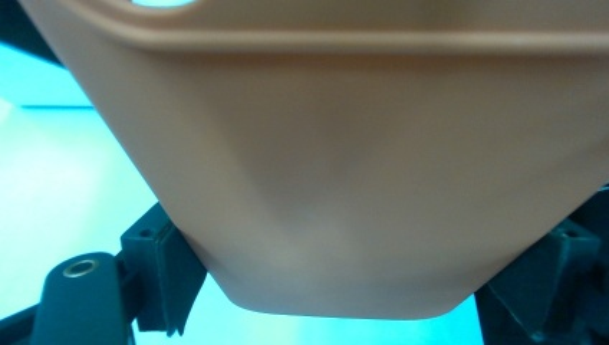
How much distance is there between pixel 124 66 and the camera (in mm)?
39

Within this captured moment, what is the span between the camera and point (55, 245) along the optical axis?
209 mm

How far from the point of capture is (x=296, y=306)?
9.9 centimetres

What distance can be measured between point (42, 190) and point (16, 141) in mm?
65

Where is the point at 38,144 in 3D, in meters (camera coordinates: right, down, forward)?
(-0.221, -0.023, 0.256)

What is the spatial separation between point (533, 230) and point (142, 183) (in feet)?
0.778

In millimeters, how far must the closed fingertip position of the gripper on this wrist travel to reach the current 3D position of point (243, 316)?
110

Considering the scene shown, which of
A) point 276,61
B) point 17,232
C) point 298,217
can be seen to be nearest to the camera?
point 276,61

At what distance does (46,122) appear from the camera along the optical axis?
268 millimetres

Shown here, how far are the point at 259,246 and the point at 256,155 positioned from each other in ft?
0.097

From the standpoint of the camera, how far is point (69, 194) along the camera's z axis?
0.229m

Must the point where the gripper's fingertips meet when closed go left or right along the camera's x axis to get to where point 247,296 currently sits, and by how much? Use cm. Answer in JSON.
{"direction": "left", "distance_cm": 2.7}

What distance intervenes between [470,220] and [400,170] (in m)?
0.022

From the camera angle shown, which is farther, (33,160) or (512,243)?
(33,160)

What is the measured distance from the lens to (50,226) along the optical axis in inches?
8.51

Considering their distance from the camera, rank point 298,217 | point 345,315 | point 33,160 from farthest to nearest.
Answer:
1. point 33,160
2. point 345,315
3. point 298,217

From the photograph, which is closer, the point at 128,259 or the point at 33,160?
the point at 128,259

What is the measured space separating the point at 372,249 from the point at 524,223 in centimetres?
3.0

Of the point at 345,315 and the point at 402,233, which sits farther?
the point at 345,315

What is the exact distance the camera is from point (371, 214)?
6.0cm

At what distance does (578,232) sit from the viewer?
61mm

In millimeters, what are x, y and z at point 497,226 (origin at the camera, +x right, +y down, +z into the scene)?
(38, 11, 61)

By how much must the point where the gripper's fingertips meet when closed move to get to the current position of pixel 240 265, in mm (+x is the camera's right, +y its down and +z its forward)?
(-26, 16, -34)

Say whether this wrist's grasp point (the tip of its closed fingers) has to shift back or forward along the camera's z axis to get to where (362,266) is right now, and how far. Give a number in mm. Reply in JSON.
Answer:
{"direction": "back", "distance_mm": 38}

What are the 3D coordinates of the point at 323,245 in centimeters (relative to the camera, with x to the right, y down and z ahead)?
(0.4, 1.6, 7.0)

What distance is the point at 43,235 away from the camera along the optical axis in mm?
213

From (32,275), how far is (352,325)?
8.03 inches
